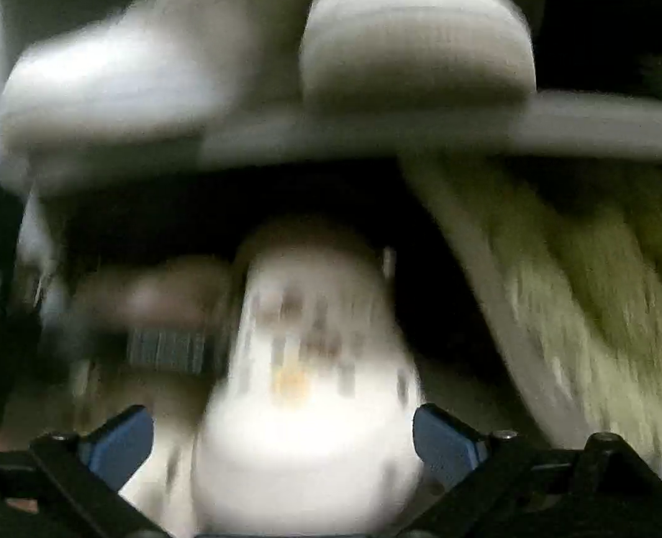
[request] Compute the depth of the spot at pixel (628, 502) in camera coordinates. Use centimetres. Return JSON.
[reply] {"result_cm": 5.7}
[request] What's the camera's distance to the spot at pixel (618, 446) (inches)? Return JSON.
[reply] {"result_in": 3.1}
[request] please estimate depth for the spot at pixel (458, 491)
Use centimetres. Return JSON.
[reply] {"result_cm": 7.1}
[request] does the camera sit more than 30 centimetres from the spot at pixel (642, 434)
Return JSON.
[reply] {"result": false}
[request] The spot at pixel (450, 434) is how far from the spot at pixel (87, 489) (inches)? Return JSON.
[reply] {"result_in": 3.3}
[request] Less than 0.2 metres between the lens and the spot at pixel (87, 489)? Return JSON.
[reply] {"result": true}
